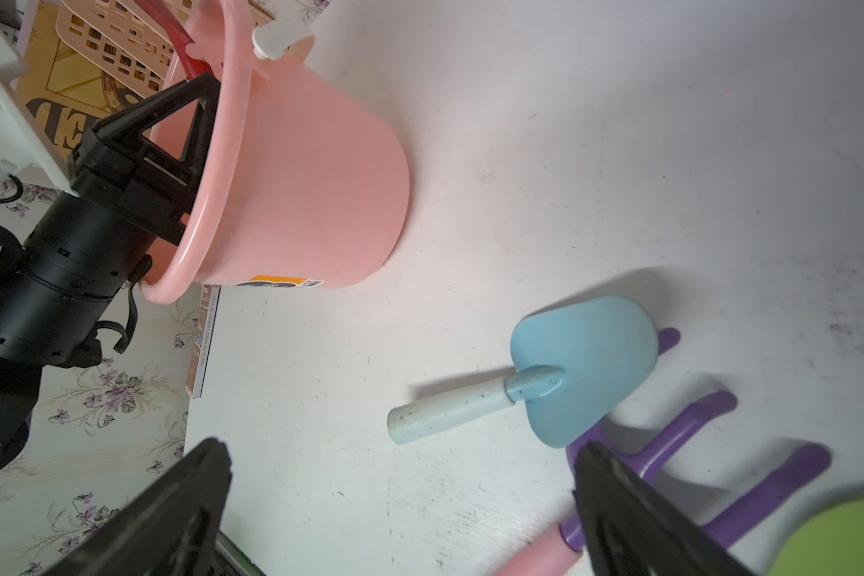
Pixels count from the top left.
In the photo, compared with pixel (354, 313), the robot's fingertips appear lower.
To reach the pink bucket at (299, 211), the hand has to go left.
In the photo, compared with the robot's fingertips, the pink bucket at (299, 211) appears higher.
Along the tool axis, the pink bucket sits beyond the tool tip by 18 cm.
